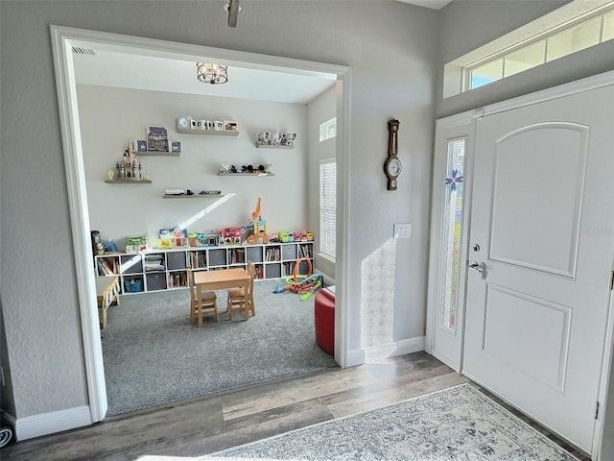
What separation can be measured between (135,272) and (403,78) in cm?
448

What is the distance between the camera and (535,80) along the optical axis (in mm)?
1941

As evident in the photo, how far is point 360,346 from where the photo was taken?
8.90 feet

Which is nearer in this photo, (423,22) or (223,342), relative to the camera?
(423,22)

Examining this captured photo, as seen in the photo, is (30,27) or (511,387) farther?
(511,387)

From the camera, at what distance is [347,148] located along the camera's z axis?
2.45 meters

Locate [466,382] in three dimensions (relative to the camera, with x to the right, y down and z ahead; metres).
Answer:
(1.26, 1.20, 2.44)

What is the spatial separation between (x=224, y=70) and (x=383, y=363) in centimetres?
356

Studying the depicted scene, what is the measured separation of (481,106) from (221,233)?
4218mm

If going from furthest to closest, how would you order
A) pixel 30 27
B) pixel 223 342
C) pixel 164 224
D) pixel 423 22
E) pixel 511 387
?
pixel 164 224, pixel 223 342, pixel 423 22, pixel 511 387, pixel 30 27

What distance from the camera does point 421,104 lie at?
265 centimetres

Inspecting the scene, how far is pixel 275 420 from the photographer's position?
2064 mm

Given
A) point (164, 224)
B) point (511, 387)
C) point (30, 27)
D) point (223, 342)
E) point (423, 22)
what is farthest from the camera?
point (164, 224)

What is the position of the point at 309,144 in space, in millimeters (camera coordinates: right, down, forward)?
(44, -1563, 5645)

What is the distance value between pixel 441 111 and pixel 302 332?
2.54 m

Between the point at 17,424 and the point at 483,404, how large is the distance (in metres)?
3.04

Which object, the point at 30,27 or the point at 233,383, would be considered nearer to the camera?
the point at 30,27

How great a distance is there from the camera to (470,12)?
7.66 feet

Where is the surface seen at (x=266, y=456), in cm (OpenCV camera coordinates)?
(-23, 129, 177)

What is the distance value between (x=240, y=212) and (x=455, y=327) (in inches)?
154

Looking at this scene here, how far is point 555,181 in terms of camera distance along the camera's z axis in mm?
1854

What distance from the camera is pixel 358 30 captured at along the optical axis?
2.38 meters

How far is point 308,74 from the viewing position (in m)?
2.36
